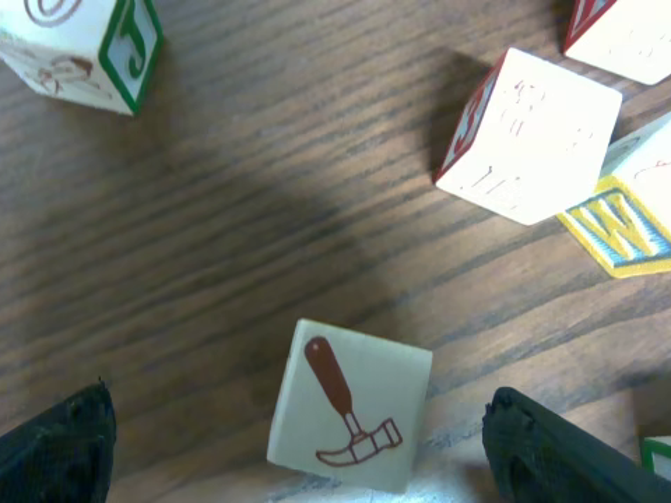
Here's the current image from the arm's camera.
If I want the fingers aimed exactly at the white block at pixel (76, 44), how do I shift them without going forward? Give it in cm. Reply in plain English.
That's 5 cm to the left and 7 cm up.
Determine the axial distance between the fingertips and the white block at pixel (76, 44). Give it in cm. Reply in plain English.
Roughly 5 cm.
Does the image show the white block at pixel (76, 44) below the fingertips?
No.
